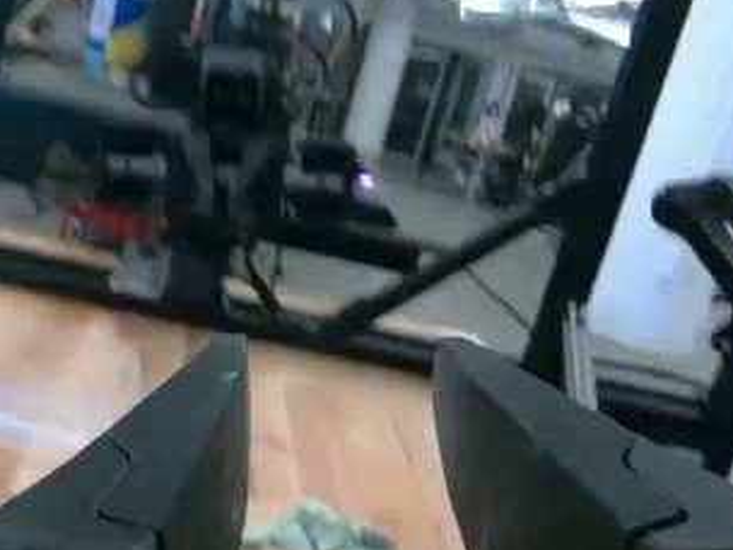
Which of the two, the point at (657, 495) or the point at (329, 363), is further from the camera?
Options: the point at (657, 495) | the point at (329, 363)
the point at (329, 363)
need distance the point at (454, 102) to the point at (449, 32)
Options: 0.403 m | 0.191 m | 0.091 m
0.403 m
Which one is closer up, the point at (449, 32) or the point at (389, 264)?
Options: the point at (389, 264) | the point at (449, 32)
the point at (389, 264)
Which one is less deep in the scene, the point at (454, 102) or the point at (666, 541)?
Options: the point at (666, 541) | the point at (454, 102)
the point at (666, 541)
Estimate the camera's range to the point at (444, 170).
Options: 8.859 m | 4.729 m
4.729 m
